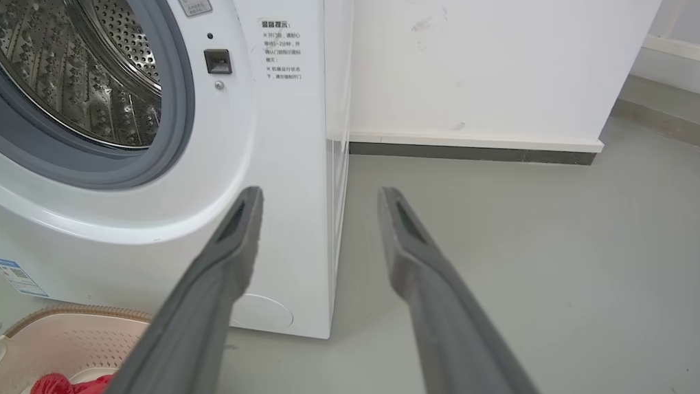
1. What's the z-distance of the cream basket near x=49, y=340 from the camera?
Around 0.466 m.
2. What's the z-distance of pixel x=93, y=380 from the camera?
Around 0.508 m.
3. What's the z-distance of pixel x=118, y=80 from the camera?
Around 0.651 m.
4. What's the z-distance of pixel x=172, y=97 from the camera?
Around 0.314 m.
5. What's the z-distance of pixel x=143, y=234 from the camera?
Around 0.447 m.
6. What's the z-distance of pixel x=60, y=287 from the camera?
Around 0.558 m.
